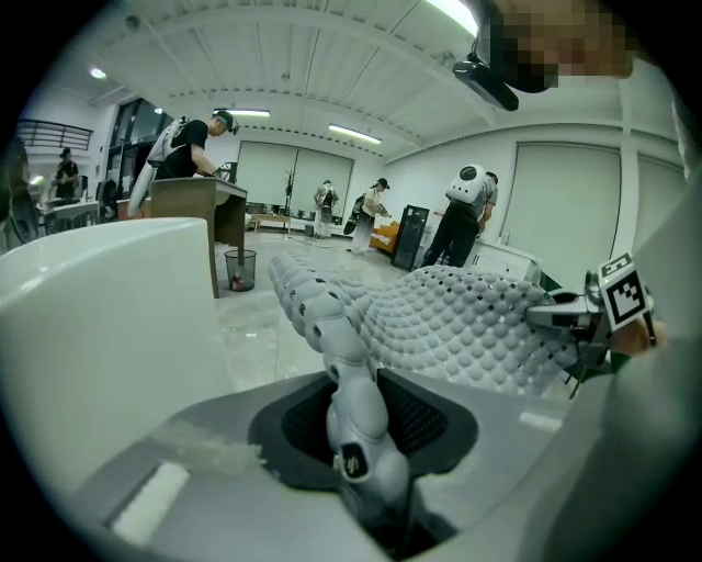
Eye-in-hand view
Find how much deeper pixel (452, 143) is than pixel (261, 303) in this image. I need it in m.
1.31
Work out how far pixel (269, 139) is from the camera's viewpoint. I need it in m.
2.94
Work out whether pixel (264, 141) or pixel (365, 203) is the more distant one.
pixel (264, 141)
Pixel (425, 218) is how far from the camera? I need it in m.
2.18
